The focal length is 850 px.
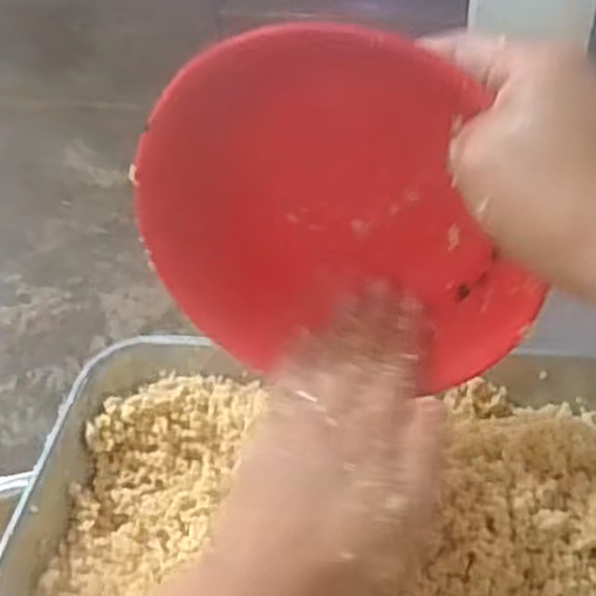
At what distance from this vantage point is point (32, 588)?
16.13 inches

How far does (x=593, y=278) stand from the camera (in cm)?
27.1

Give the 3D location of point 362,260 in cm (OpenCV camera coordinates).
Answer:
(3.1, -1.7, 40.8)

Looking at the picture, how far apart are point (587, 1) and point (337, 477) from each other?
6.545ft

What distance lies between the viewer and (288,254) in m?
0.41

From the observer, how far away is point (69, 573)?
1.380 feet

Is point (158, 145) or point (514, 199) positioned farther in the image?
point (158, 145)

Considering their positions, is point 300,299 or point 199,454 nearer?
point 300,299

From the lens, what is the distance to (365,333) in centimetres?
39.6

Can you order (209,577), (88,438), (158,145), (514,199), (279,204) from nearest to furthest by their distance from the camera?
(514,199) → (209,577) → (158,145) → (279,204) → (88,438)

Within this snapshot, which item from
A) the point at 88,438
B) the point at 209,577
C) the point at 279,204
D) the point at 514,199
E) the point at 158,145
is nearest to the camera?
the point at 514,199

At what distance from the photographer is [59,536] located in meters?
0.43

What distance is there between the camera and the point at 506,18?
209.7 cm

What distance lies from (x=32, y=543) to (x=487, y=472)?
0.750ft

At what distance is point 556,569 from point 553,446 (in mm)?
60

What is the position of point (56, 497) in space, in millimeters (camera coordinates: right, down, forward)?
(-126, 105, 442)

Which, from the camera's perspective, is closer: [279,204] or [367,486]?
[367,486]

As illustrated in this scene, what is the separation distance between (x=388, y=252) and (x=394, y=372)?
6.1 cm

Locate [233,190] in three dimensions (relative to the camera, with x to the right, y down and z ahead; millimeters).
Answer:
(-28, -47, 383)

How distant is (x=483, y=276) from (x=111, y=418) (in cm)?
23.0

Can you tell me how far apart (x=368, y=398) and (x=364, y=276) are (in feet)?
0.22

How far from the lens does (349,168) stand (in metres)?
0.38

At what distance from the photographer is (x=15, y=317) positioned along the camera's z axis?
2209 millimetres
